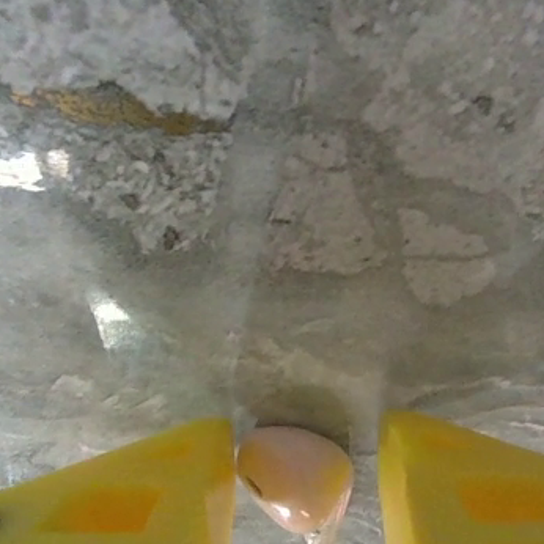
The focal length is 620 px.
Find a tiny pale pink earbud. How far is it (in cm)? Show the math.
Position in the image: (296, 478)
Endpoints: (240, 435), (345, 511)
Size in pixels = √((345 - 240)² + (511 - 435)²) = 130 px
Actual size ≈ 2.0 cm
Distance = focal length · actual size / size in pixels = 620 · 2.0 / 130 = 9.5 cm
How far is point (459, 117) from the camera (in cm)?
6.7
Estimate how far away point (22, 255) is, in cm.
7.4
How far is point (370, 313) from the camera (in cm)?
8.3
